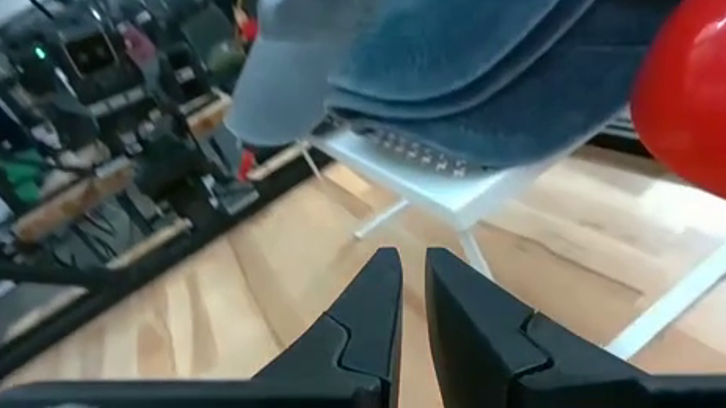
**Question:** Work out how far the spot at (707, 361) is from the camera's viewpoint. [centimetres]
**Answer:** Depth: 27.5 centimetres.

**Question:** I'm trying to figure out if the spot at (243, 388) or the spot at (370, 176) is closer to the camera. Which?
**Answer:** The spot at (243, 388) is in front.

**Question:** Looking at this photo, is the spot at (71, 118) farther from the camera than the spot at (406, 198)?
**Answer:** yes

**Question:** Camera-to-spot at (98, 366) range? [centimetres]
**Answer:** 59.6 centimetres from the camera.

**Question:** the depth at the spot at (292, 52)? [centimetres]
**Answer:** 35.7 centimetres from the camera.

